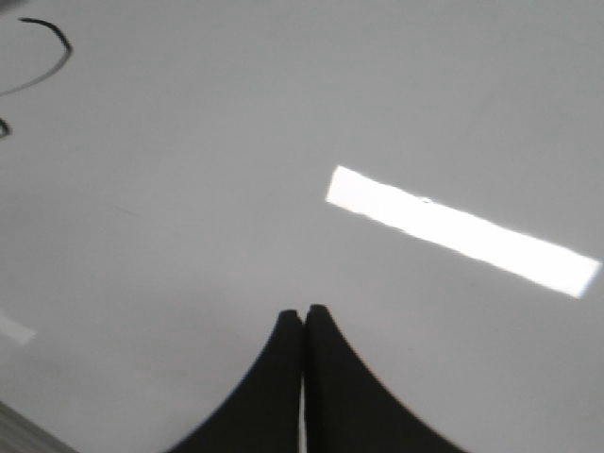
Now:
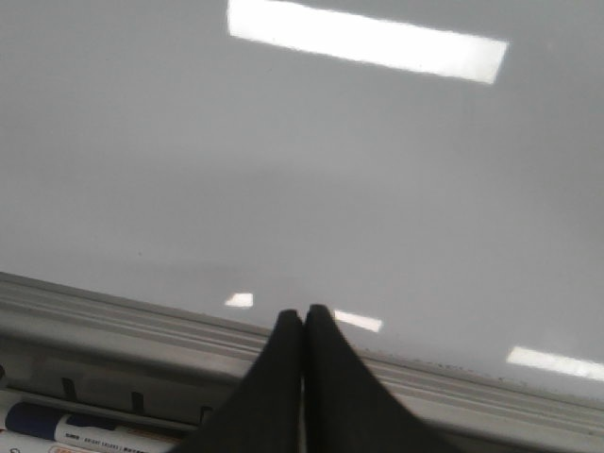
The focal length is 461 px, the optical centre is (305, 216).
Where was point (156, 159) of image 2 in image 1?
hidden
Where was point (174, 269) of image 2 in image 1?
out of view
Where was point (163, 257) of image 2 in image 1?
out of view
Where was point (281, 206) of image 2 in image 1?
out of view
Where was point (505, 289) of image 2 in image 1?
out of view
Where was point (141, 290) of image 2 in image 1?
out of view
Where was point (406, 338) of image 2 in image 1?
out of view
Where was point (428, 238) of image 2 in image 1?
out of view
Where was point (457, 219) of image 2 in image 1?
out of view
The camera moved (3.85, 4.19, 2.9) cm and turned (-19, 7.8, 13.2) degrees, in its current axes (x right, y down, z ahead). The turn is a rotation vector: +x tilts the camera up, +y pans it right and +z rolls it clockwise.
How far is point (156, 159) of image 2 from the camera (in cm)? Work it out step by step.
Match in image 1: hidden, so can't triangulate
Estimated depth ≈ 21.2 cm
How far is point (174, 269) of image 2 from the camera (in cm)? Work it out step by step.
Match in image 1: out of view, so can't triangulate
Estimated depth ≈ 21.6 cm
